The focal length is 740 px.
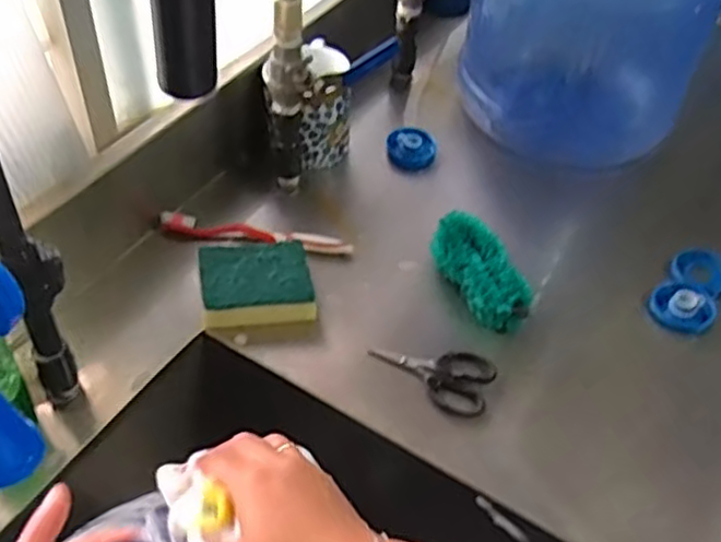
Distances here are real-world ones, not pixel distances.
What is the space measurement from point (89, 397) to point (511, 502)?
355 mm

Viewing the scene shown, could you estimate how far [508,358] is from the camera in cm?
68.0

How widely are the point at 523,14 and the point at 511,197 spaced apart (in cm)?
20.6

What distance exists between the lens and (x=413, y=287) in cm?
71.3

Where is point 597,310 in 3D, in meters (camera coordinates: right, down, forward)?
(0.260, 0.044, 0.818)

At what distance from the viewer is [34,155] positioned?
59.6 centimetres

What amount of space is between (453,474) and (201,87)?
0.41m

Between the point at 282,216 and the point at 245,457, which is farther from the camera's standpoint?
the point at 282,216

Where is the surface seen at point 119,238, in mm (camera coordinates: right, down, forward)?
(-231, -31, 714)

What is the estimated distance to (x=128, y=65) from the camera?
749mm

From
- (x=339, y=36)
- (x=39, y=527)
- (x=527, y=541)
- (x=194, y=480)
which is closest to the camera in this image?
(x=39, y=527)

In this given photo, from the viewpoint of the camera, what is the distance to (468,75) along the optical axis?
83.4 centimetres

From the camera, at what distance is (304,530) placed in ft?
1.30

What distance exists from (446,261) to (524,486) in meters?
0.22

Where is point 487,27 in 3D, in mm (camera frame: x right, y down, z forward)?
(133, -254, 778)

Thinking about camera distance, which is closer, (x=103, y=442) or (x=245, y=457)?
(x=245, y=457)

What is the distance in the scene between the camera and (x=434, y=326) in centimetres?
69.7

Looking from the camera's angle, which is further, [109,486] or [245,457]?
[109,486]

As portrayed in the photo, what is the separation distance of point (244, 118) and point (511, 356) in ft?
1.22

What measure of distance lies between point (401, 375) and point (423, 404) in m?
0.03

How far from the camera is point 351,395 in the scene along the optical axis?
62.2cm

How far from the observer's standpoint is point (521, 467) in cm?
58.1

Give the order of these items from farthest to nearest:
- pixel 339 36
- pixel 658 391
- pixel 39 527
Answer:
pixel 339 36
pixel 658 391
pixel 39 527
